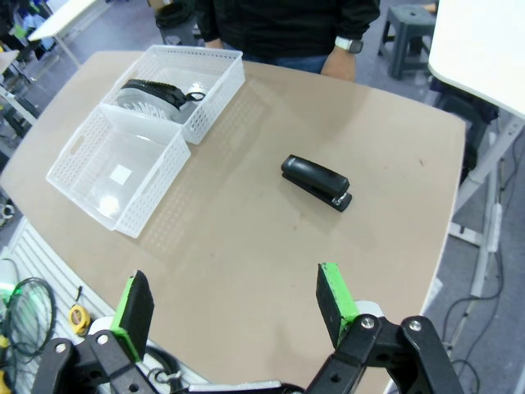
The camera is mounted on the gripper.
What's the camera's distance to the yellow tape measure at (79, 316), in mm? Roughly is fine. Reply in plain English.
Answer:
Looks like 577 millimeters.
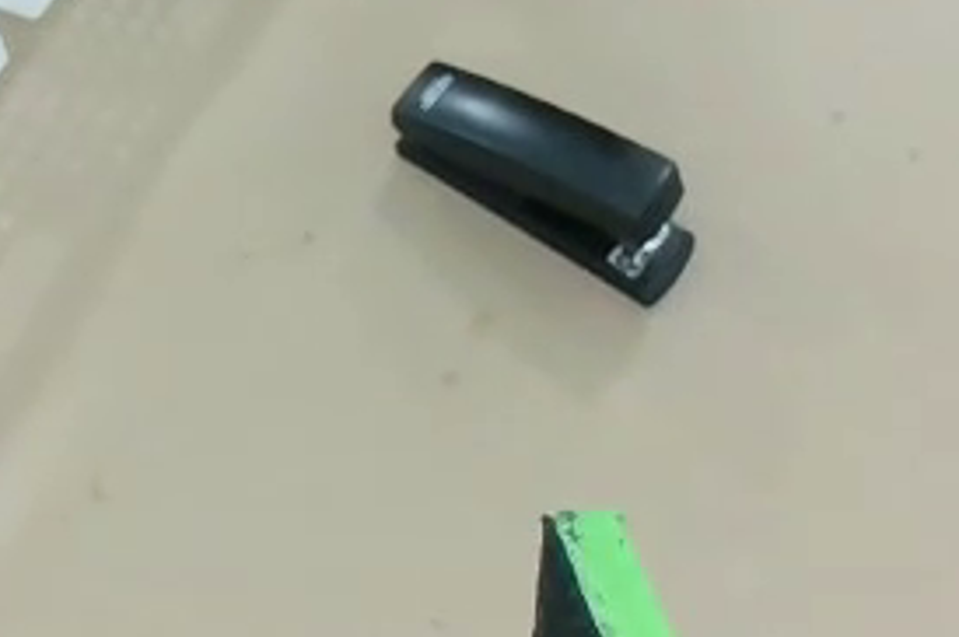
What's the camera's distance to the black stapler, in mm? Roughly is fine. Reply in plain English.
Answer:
Looks like 423 millimeters.
